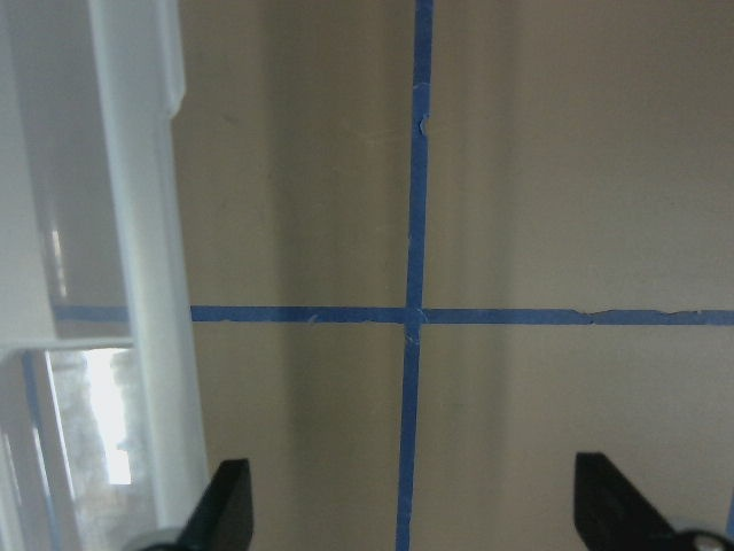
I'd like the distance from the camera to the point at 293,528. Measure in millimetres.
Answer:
Relative to the camera, the point at 293,528 sits at a depth of 359 millimetres.
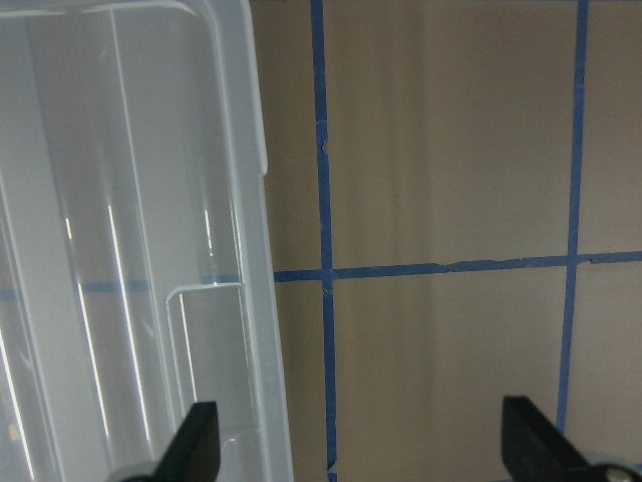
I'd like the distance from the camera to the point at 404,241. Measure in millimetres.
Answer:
Relative to the camera, the point at 404,241 sits at a depth of 426 millimetres.
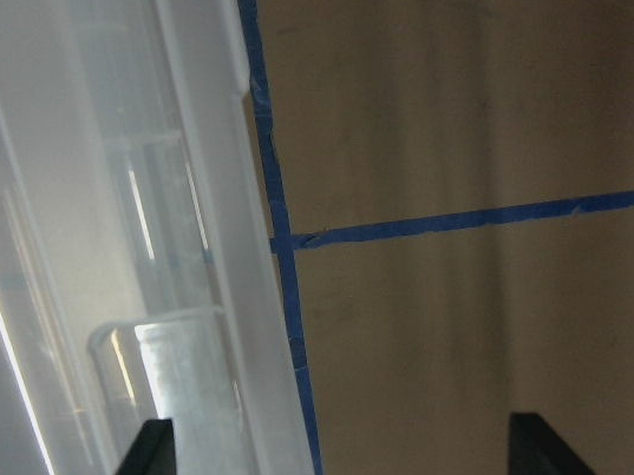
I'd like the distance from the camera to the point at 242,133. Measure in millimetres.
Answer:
Relative to the camera, the point at 242,133 sits at a depth of 308 millimetres.
